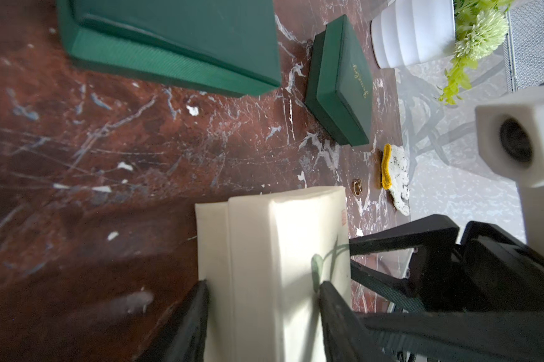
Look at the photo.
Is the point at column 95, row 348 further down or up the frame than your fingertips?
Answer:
down
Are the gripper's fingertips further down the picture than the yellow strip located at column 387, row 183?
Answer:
yes
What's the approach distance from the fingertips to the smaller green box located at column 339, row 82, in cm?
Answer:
approx. 12.3 cm
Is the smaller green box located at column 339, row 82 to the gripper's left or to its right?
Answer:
right
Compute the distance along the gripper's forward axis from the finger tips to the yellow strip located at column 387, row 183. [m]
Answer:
approx. 0.266 m
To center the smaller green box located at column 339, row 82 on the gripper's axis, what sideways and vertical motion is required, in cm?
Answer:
6.0 cm right and 7.2 cm up
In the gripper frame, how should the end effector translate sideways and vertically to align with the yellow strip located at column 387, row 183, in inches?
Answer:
8.6 in right and 3.9 in down
